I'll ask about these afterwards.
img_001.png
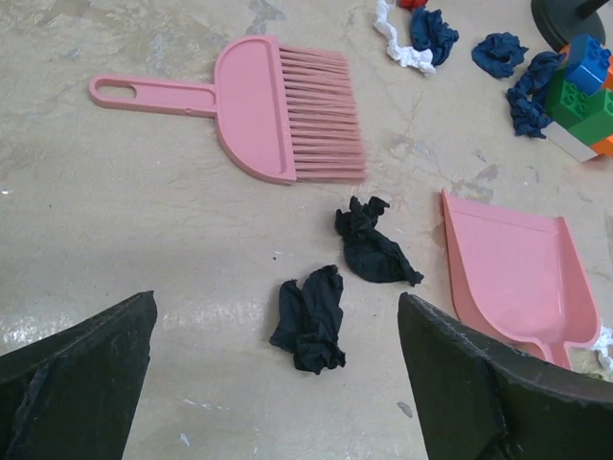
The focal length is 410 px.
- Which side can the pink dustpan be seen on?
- Right.
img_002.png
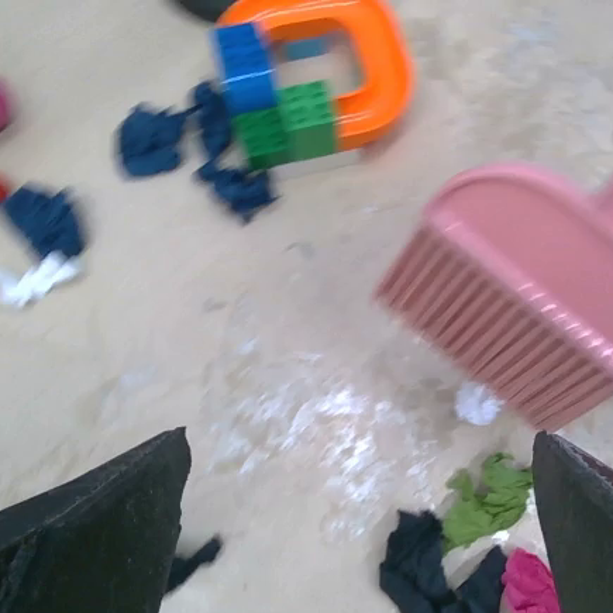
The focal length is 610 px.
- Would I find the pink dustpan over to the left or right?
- Right.
